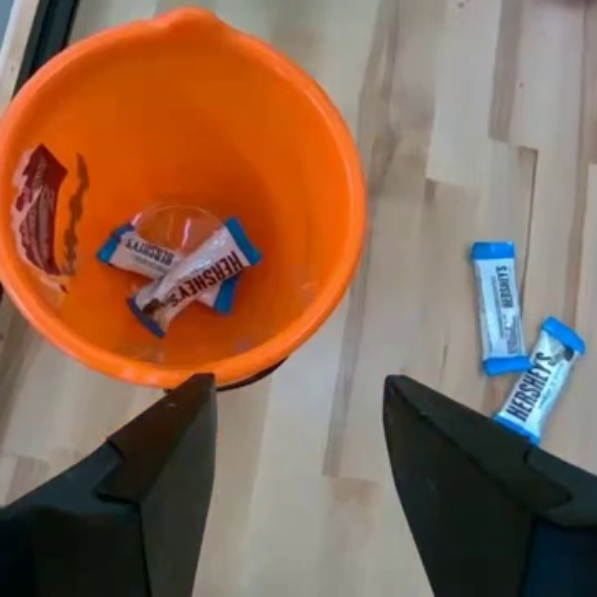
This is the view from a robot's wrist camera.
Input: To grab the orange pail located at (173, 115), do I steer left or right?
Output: Left
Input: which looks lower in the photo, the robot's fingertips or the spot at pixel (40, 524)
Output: The spot at pixel (40, 524)
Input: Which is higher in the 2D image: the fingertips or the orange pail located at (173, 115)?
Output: The orange pail located at (173, 115)
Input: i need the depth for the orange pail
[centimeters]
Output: 29.6 cm
